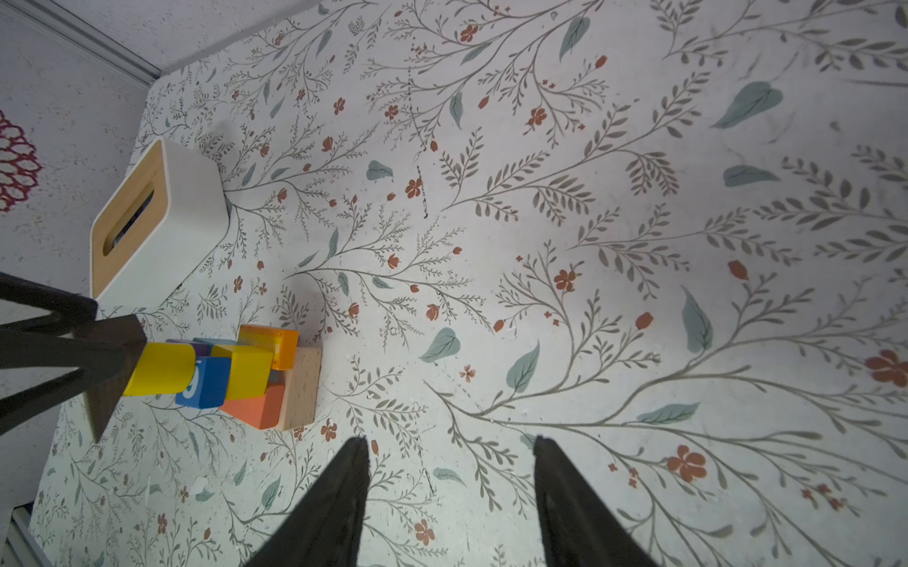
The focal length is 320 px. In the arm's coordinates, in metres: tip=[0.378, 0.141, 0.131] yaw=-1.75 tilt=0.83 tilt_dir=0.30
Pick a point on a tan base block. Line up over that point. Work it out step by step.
Tan base block: at (301, 379)
Where the gripper would land: (533, 406)
Offset right in the picture ≈ -0.184 m
Offset up in the picture ≈ 0.012 m
Picture right, in the arm's axes = (cos(yaw), sin(yaw)) = (cos(-1.75), sin(-1.75)) = (-0.178, -0.984)
Picture up, in the arm's axes = (-sin(yaw), cos(yaw)) = (0.984, -0.178)
Move = offset right × picture right + offset up × picture up = -0.184 × (-0.178, -0.984) + 0.012 × (0.984, -0.178) = (0.045, 0.179) m
Target = tip + move = (0.378, 0.141) + (0.045, 0.179) = (0.423, 0.320) m
Length of the move = √(0.045² + 0.179²) = 0.185 m
Lined up already (within 0.02 m)? 0.185 ≥ 0.02, so no
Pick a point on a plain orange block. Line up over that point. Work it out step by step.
Plain orange block: at (253, 410)
Where the gripper would land: (533, 406)
Offset right in the picture ≈ -0.203 m
Offset up in the picture ≈ -0.008 m
Picture right, in the arm's axes = (cos(yaw), sin(yaw)) = (cos(-1.75), sin(-1.75)) = (-0.178, -0.984)
Picture up, in the arm's axes = (-sin(yaw), cos(yaw)) = (0.984, -0.178)
Move = offset right × picture right + offset up × picture up = -0.203 × (-0.178, -0.984) + (-0.008) × (0.984, -0.178) = (0.028, 0.201) m
Target = tip + move = (0.378, 0.141) + (0.028, 0.201) = (0.406, 0.342) m
Length of the move = √(0.028² + 0.201²) = 0.203 m
Lined up already (within 0.02 m)? 0.203 ≥ 0.02, so no
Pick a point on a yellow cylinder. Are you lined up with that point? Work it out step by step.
Yellow cylinder: at (165, 369)
Where the gripper would land: (533, 406)
Offset right in the picture ≈ -0.199 m
Offset up in the picture ≈ 0.022 m
Picture right, in the arm's axes = (cos(yaw), sin(yaw)) = (cos(-1.75), sin(-1.75)) = (-0.178, -0.984)
Picture up, in the arm's axes = (-sin(yaw), cos(yaw)) = (0.984, -0.178)
Move = offset right × picture right + offset up × picture up = -0.199 × (-0.178, -0.984) + 0.022 × (0.984, -0.178) = (0.057, 0.192) m
Target = tip + move = (0.378, 0.141) + (0.057, 0.192) = (0.435, 0.333) m
Length of the move = √(0.057² + 0.192²) = 0.200 m
Lined up (within 0.02 m)? 0.200 ≥ 0.02, so no
